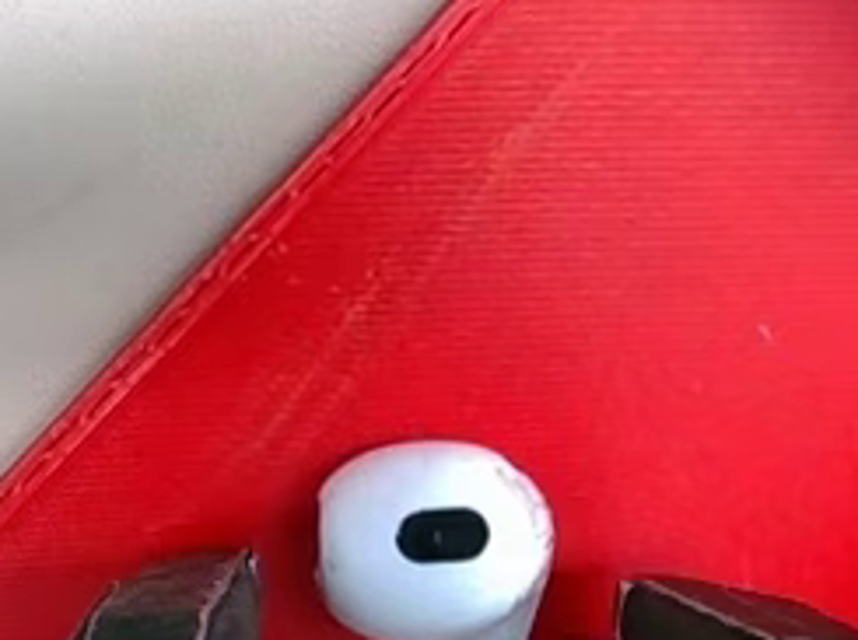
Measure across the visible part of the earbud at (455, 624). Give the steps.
True size ≈ 1.4 cm
Endpoints: (344, 624), (530, 624)
Apparent size = 530 − 344 = 186 px
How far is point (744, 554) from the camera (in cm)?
10.9
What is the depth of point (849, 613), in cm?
11.2
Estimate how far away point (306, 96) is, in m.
0.096
